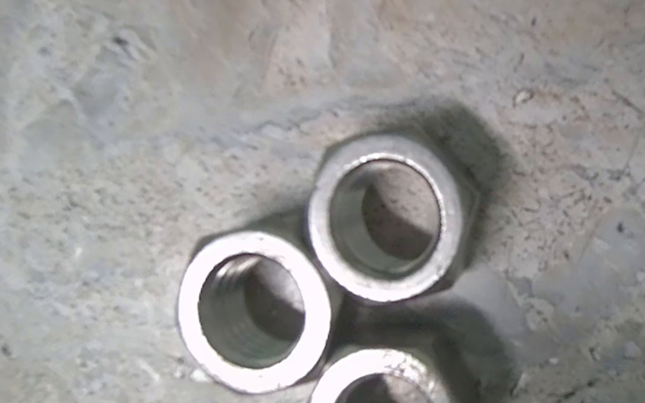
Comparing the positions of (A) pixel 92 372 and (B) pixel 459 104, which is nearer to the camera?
(B) pixel 459 104

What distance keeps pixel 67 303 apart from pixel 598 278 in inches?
3.66

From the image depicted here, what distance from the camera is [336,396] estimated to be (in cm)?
8.8

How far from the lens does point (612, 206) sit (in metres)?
0.082

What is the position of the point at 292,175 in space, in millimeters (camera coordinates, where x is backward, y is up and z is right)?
(-102, 4, -4)

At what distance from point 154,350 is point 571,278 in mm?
74

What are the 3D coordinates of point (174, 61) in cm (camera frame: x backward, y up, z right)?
(-10.8, 2.2, -2.2)

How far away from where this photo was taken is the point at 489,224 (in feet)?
0.294

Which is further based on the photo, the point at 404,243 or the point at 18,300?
the point at 18,300

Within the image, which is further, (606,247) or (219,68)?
(219,68)

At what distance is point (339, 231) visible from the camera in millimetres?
88

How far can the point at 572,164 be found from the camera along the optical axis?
0.274ft

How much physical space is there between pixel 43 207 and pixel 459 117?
7.4cm

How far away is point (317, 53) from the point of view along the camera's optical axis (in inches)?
3.88

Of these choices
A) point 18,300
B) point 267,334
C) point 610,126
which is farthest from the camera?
point 18,300

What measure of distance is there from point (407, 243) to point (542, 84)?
3.3 cm

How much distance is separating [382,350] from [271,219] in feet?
0.101

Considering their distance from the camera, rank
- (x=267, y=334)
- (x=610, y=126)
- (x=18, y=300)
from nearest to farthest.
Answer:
(x=610, y=126) < (x=267, y=334) < (x=18, y=300)

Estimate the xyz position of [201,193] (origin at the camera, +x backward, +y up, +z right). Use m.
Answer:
(-0.108, 0.001, -0.018)

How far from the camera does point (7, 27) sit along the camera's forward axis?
0.119 metres

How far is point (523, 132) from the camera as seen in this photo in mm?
86

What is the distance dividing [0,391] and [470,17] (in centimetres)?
10.5

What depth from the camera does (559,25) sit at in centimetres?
8.3
